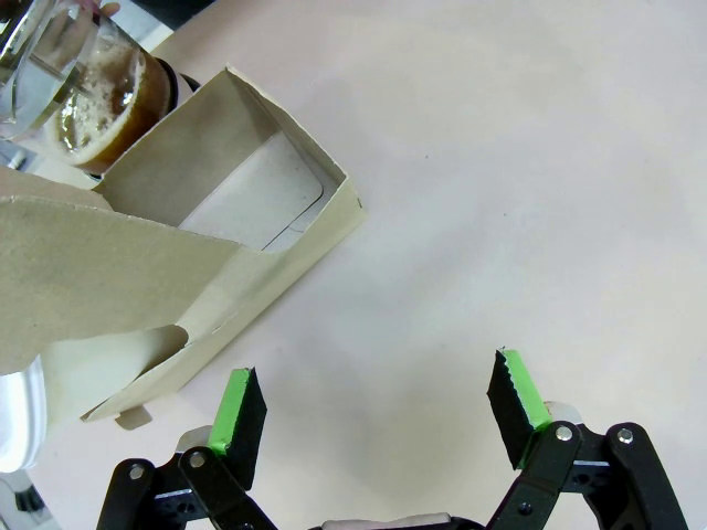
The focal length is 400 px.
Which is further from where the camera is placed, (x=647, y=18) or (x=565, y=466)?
(x=647, y=18)

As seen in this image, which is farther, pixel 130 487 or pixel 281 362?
pixel 281 362

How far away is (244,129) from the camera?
0.218m

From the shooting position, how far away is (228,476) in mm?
82

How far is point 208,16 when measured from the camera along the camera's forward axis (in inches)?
10.52

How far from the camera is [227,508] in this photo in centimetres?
7.3

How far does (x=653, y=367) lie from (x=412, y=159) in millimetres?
211

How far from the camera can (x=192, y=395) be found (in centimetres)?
25.0

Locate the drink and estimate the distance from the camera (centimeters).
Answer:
(101, 94), 16.5 centimeters

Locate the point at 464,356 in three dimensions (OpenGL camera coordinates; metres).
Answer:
(0.066, -0.050, -0.227)

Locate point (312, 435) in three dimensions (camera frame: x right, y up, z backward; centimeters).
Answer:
(-2.6, -10.4, -23.7)

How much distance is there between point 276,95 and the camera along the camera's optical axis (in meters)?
0.254

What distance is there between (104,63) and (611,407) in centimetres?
35.7

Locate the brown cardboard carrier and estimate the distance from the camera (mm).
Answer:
(238, 215), 252 mm

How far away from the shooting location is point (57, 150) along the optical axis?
173 millimetres

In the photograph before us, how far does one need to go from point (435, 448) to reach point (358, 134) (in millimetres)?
202

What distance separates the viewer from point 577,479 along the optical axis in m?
0.084

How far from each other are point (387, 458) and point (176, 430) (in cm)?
14.8
